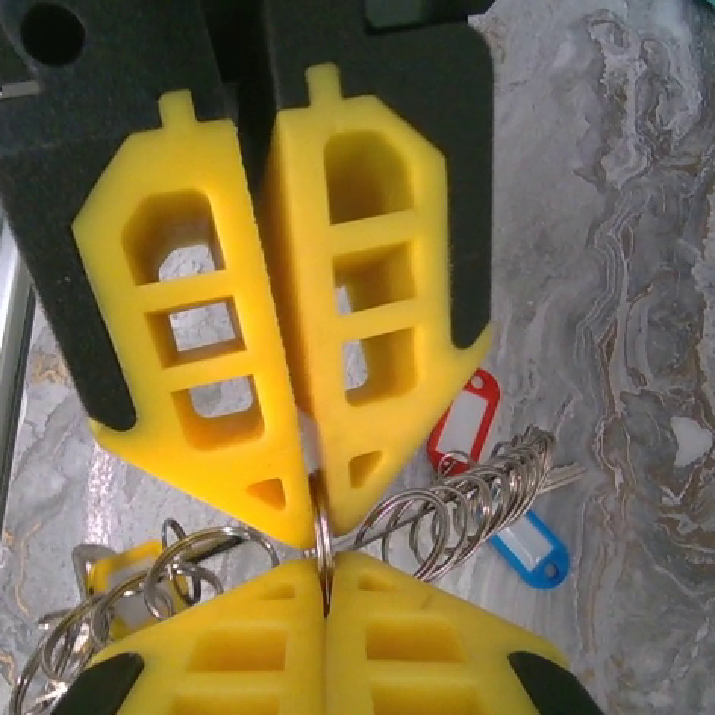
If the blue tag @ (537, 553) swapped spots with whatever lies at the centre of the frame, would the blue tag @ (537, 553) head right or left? left
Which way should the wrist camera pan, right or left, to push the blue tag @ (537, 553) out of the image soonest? left
